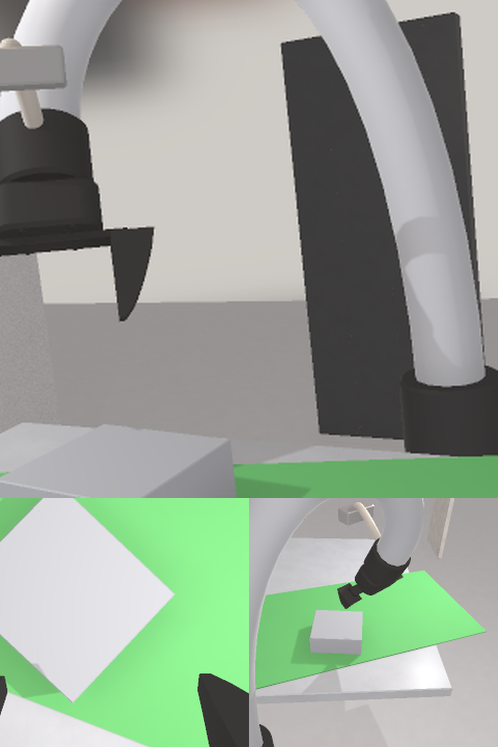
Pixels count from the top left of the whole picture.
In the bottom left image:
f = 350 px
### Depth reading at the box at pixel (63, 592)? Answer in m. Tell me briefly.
Around 0.238 metres.

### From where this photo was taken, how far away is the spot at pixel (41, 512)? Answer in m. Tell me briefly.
That's 0.236 metres.

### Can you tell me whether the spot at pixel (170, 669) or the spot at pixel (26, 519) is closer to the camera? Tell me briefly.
The spot at pixel (26, 519) is the nearer one.

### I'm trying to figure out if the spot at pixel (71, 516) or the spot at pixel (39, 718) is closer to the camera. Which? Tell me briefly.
It looks like the spot at pixel (71, 516) is nearer.

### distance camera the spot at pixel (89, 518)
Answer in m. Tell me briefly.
The depth is 0.237 metres.

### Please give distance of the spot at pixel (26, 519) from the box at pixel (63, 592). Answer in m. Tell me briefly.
That's roughly 0.057 metres.

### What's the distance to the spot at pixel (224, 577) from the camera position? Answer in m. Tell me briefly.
Roughly 0.286 metres.

